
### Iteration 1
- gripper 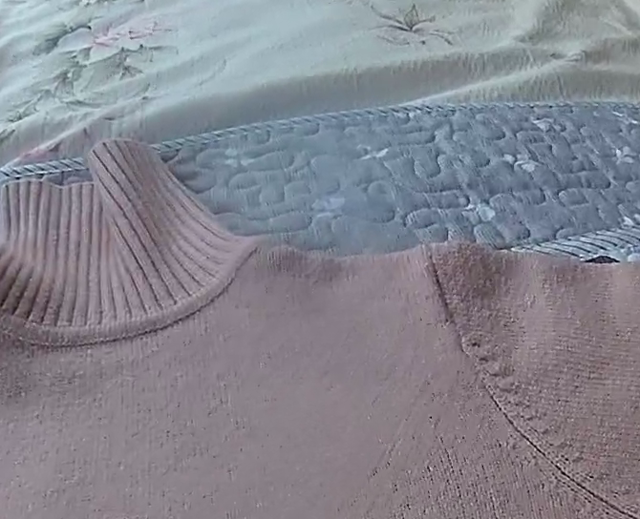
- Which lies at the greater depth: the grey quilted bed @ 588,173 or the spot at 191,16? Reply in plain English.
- Ranking the grey quilted bed @ 588,173 and the spot at 191,16 by depth, the farther comes out as the spot at 191,16.
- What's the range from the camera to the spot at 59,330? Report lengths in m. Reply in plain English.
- Along the camera's viewing axis, the spot at 59,330 is 0.284 metres out.
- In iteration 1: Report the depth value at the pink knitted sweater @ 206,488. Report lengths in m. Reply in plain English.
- The pink knitted sweater @ 206,488 appears at a camera distance of 0.222 metres.

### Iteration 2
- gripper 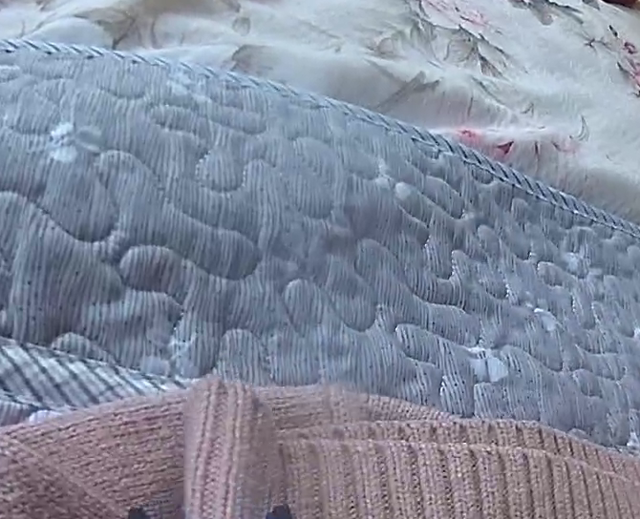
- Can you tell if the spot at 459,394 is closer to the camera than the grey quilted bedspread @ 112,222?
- No.
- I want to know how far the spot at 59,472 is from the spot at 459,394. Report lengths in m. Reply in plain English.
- The distance of the spot at 59,472 from the spot at 459,394 is about 0.152 metres.
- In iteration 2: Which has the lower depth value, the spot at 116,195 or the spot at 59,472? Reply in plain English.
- Looking at the spot at 116,195 and the spot at 59,472, what sits nearer the lens is the spot at 59,472.
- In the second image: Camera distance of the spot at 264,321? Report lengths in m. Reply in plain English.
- The depth of the spot at 264,321 is 0.187 metres.

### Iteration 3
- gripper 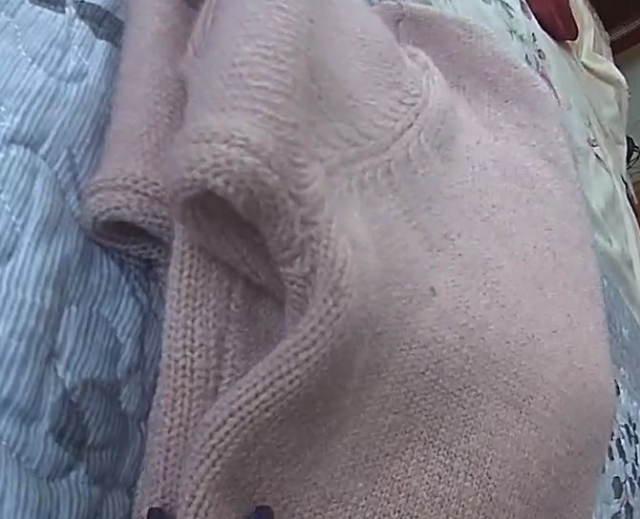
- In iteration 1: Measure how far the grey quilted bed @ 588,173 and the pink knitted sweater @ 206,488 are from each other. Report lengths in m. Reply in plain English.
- The distance separating the grey quilted bed @ 588,173 and the pink knitted sweater @ 206,488 is roughly 0.312 metres.
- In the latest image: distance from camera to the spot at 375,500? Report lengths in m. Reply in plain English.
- The distance from the camera to the spot at 375,500 is 0.122 metres.
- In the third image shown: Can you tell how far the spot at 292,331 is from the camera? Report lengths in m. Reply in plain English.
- The distance from the camera to the spot at 292,331 is 0.113 metres.
